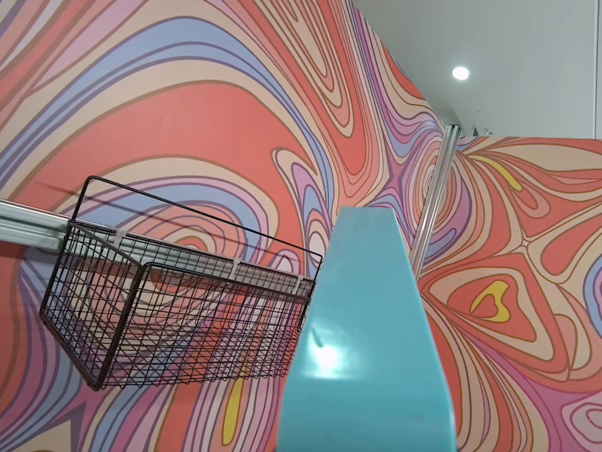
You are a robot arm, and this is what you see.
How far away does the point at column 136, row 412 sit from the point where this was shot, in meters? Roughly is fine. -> 0.50
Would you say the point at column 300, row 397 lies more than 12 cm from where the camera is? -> Nope.
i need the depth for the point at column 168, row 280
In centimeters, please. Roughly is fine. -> 50
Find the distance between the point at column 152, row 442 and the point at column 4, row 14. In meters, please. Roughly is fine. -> 0.48
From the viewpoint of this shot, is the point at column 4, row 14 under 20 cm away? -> Nope.
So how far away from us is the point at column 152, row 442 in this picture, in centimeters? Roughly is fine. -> 52
